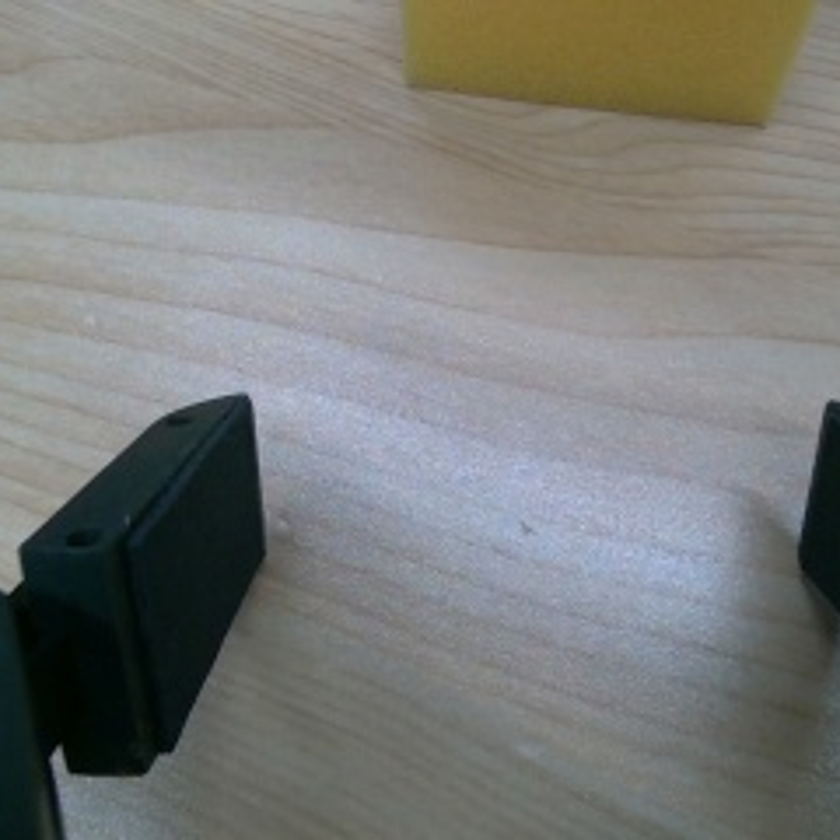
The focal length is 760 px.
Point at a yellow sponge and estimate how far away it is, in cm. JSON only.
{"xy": [649, 57], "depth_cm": 13.3}
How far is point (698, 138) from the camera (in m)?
0.142
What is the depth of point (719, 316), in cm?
12.4
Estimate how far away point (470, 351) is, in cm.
12.0
